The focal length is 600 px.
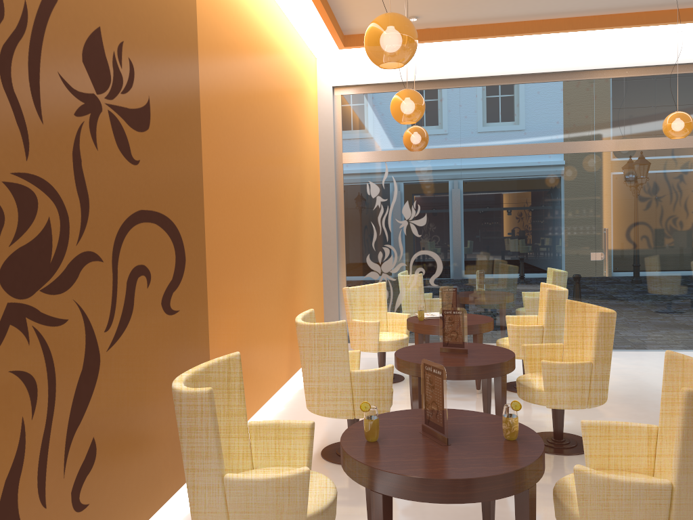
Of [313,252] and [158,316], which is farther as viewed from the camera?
[313,252]

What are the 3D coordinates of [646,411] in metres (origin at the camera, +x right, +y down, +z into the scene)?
(2.55, 1.28, 5.10)

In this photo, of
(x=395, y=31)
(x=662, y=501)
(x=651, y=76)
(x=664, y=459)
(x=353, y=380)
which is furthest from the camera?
(x=651, y=76)

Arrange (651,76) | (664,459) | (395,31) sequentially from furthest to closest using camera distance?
(651,76), (395,31), (664,459)

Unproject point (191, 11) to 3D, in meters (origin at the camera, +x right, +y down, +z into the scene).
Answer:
(-0.99, -1.60, 3.86)

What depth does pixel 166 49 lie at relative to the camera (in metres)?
3.48

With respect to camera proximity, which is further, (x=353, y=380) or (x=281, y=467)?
(x=353, y=380)

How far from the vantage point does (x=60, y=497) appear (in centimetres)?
244

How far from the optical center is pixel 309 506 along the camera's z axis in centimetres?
247

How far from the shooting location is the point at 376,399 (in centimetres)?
400

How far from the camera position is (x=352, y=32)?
7249mm

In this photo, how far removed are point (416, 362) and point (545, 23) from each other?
4.85m

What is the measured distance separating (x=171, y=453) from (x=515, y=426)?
78.0 inches

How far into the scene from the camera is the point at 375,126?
788cm

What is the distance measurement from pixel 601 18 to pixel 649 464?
581cm

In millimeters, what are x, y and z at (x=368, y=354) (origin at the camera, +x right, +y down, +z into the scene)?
(285, 1224, 7782)

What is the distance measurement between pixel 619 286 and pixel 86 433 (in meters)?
6.69

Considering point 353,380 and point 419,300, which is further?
point 419,300

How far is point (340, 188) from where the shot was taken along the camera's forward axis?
797 centimetres

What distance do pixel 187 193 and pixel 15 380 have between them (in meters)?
1.78

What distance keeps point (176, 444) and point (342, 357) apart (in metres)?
1.14

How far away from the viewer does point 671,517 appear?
2.12m

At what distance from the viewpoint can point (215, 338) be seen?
4.15 m
